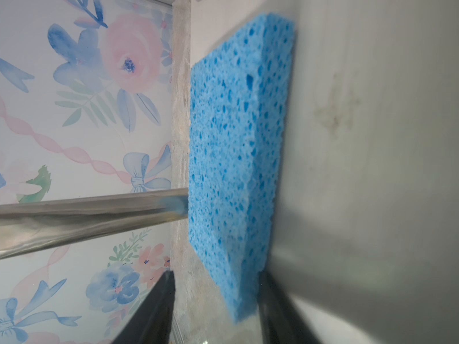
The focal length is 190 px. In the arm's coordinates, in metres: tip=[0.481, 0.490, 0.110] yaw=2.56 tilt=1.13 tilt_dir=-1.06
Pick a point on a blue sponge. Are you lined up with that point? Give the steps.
Blue sponge: pixel (231, 148)
Going straight down, the gripper lands at: (229, 277)
Offset right in the picture ≈ 0.005 m
Offset up in the picture ≈ 0.061 m
Picture right, in the arm's axes = (cos(yaw), sin(yaw)) = (cos(2.56), sin(2.56)) = (-0.836, 0.549)
Picture up, in the arm's axes = (-sin(yaw), cos(yaw)) = (-0.549, -0.836)
Move = offset right × picture right + offset up × picture up = 0.005 × (-0.836, 0.549) + 0.061 × (-0.549, -0.836) = (-0.038, -0.048) m
Goal = tip + move = (0.481, 0.490) + (-0.038, -0.048) = (0.443, 0.442) m
Length of the move = √((-0.038)² + (-0.048)²) = 0.061 m
Lined up (within 0.02 m)? 0.061 ≥ 0.02, so no
